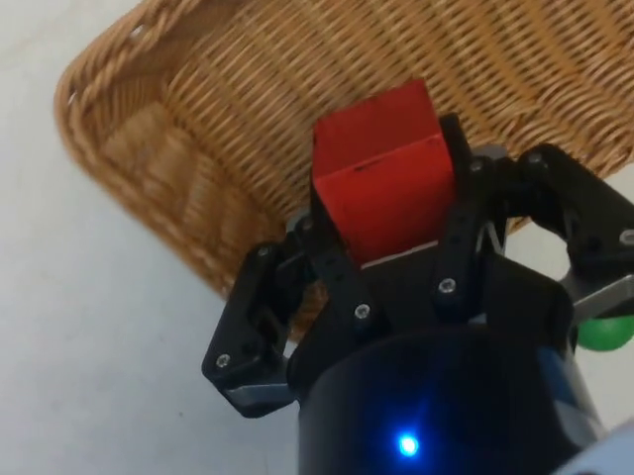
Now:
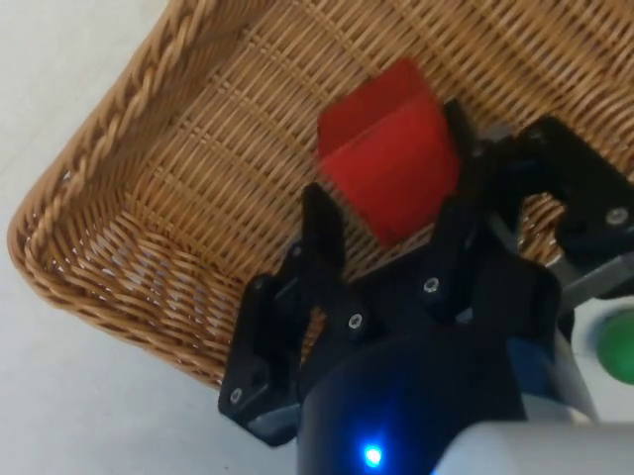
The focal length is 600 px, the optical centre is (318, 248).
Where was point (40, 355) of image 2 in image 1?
[12, 254]
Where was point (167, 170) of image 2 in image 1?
[209, 69]
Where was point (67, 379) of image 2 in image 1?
[35, 286]
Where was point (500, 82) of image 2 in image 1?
[538, 41]
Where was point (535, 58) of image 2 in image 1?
[570, 25]
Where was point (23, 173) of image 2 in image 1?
[56, 43]
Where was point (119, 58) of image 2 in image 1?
out of view
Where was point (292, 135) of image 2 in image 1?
[343, 54]
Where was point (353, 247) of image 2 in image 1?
hidden
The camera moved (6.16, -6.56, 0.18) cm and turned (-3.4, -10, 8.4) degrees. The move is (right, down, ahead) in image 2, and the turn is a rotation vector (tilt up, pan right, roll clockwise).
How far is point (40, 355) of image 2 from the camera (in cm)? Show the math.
In image 1: (12, 254)
Lens distortion: small
With the camera's turn undone = (12, 254) rotated by (3.4, 10, -8.4) degrees = (135, 253)
Disparity in y = 253 - 355 = -102 px
Pixels from centre = 253 - 248 = 5 px
Depth = (focal length * move down - pixels from centre * move ahead) / disparity = (600 * (-6.56) - 5 * 0.18) / (-102) = (-3936 - 0.9) / (-102) = -3936.9 / (-102) = 38.6 cm
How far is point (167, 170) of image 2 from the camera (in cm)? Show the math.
In image 1: (209, 69)
Lens distortion: small
With the camera's turn undone = (209, 69) rotated by (3.4, 10, -8.4) degrees = (286, 44)
Disparity in y = 44 - 170 = -126 px
Pixels from centre = 44 - 248 = -204 px
Depth = (focal length * move down - pixels from centre * move ahead) / disparity = (600 * (-6.56) - (-204) * 0.18) / (-126) = (-3936 - (-36.72)) / (-126) = -3899.28 / (-126) = 30.9 cm
